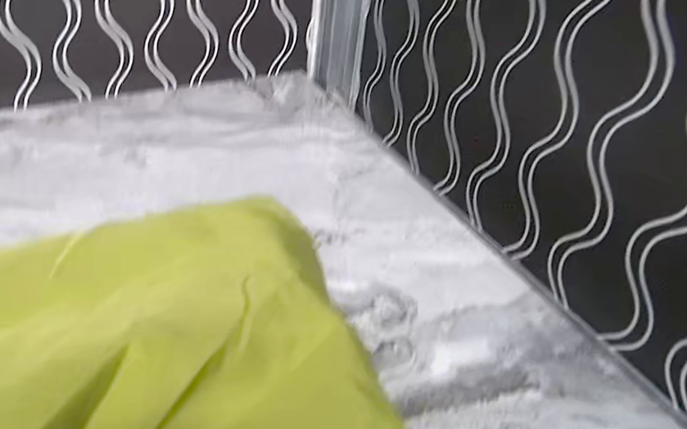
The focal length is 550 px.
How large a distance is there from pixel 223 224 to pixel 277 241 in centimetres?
2.6

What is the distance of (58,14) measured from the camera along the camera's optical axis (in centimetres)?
42.6

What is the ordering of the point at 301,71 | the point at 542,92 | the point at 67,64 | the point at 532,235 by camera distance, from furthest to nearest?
the point at 301,71 → the point at 67,64 → the point at 532,235 → the point at 542,92

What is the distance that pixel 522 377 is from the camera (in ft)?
0.886

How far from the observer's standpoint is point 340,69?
0.559 metres

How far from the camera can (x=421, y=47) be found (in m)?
0.473

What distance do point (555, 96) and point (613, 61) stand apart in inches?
1.63

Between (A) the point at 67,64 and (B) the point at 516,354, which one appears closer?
(B) the point at 516,354

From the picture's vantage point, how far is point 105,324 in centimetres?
16.7

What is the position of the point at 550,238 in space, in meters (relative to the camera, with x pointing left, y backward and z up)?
(-0.126, -0.388, -0.014)

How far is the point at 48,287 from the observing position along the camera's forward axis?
0.606ft

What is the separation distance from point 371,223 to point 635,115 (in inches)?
5.65

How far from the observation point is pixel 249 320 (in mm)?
186

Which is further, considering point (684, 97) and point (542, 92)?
point (542, 92)

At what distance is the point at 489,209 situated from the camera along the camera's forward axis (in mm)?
436

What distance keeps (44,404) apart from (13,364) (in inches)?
0.73

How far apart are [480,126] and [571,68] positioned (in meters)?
0.085

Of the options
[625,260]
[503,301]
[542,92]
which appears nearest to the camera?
[503,301]

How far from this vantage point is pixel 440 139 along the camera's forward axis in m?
0.472

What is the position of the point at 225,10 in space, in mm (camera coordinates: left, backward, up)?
(112, -497, 178)

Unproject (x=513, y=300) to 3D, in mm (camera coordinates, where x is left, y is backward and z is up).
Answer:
(-83, -310, -41)

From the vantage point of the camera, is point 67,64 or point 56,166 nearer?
point 56,166

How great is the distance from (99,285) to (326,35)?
40.4 cm
